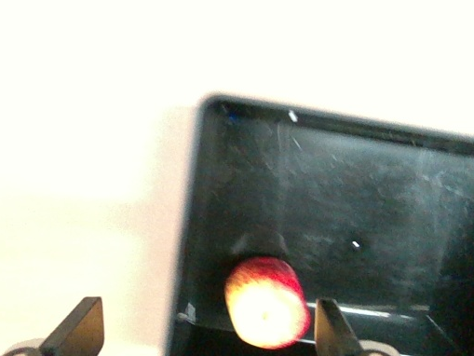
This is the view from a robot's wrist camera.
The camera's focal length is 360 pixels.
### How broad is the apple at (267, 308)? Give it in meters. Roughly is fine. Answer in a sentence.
Edge to edge, the apple at (267, 308) spans 0.06 m.

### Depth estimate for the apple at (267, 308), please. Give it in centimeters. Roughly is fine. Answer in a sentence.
From the viewpoint of this photo, the apple at (267, 308) is 29 cm away.

